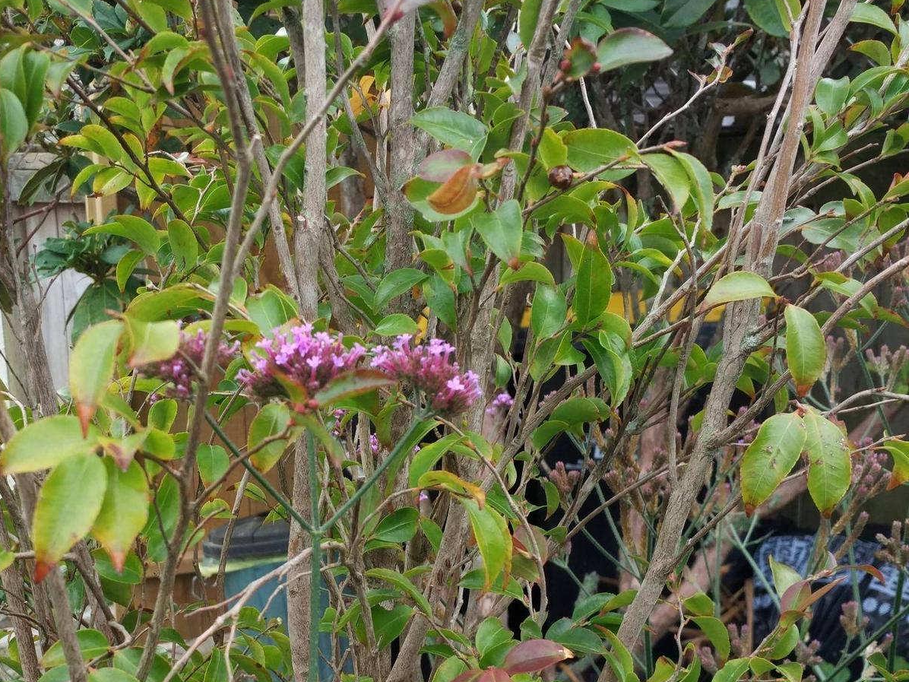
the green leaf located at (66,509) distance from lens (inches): 12.9
